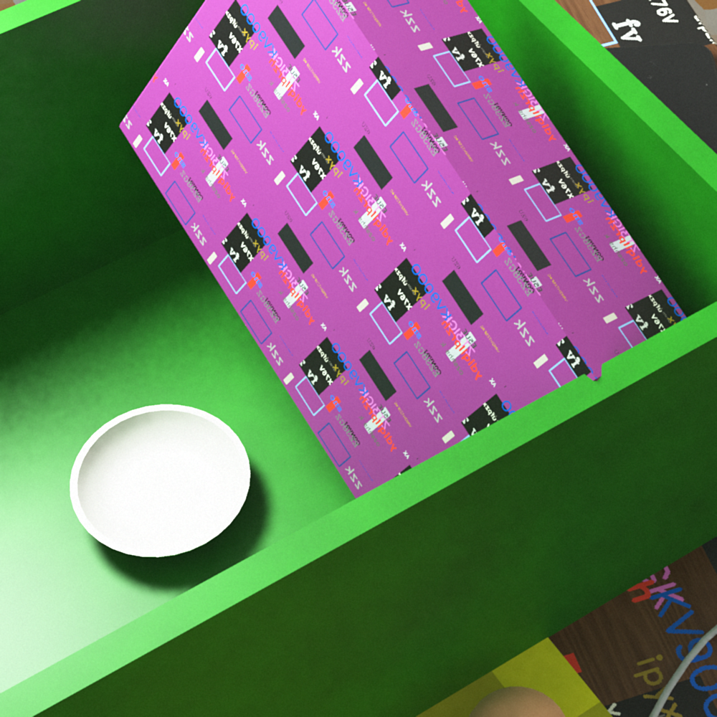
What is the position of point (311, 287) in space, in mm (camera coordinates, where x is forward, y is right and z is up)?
(681, -19, 29)

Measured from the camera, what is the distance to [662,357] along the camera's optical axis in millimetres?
599

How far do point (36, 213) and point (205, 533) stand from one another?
0.176 meters

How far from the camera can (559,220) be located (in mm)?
624

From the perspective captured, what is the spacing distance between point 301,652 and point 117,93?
29.7 cm

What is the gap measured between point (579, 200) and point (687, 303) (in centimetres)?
9.4

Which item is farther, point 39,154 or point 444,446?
point 39,154

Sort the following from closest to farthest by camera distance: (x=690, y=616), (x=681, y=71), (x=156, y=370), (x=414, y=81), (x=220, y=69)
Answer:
(x=414, y=81) → (x=220, y=69) → (x=690, y=616) → (x=156, y=370) → (x=681, y=71)

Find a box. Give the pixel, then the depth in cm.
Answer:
[390, 219], 63.8 cm

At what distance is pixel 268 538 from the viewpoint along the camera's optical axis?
0.750m

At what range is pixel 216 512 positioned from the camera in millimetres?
752

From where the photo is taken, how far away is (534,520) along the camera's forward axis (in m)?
0.628

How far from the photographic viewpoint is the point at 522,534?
63.1cm

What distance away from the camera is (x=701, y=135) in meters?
0.885

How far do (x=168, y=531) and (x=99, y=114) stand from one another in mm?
193

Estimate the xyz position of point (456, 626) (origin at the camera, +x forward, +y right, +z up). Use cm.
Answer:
(65.7, 3.8, -10.5)

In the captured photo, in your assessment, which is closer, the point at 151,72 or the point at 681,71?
the point at 151,72

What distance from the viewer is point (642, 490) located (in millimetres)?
665
